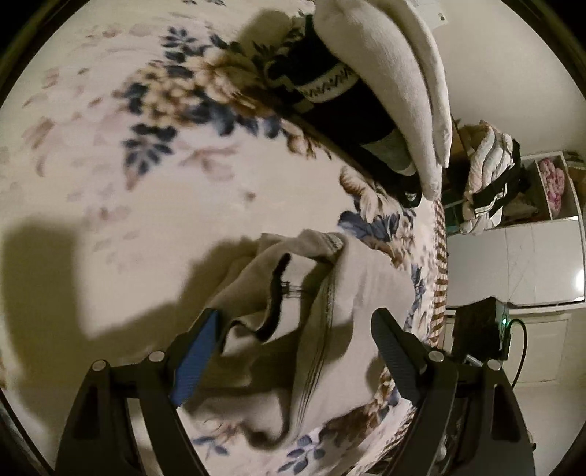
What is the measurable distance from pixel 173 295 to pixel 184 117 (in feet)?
0.419

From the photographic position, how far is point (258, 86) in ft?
0.594

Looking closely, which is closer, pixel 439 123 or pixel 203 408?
pixel 203 408

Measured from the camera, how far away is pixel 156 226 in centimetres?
12.0

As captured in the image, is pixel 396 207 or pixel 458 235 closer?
pixel 396 207

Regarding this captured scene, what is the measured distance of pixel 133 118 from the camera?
10.7 centimetres

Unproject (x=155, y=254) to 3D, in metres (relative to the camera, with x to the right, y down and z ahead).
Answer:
(-0.085, 0.004, 0.119)

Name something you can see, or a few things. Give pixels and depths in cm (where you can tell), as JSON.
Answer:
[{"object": "bed edge stand white cabinets", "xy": [513, 264]}, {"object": "floral bedspread", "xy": [147, 183], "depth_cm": 11.7}, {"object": "small grey garment", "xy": [322, 315], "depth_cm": 11.5}]

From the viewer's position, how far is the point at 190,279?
131 millimetres

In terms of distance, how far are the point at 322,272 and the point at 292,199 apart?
90mm

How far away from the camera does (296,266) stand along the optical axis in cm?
11.3

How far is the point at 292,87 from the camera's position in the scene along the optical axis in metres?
0.190

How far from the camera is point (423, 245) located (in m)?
0.390

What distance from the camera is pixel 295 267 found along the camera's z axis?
0.112 metres

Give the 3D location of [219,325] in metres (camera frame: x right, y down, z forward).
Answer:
(-0.039, 0.041, 0.107)

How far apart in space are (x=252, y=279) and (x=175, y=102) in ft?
0.474

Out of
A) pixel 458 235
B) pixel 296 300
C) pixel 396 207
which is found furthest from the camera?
pixel 458 235
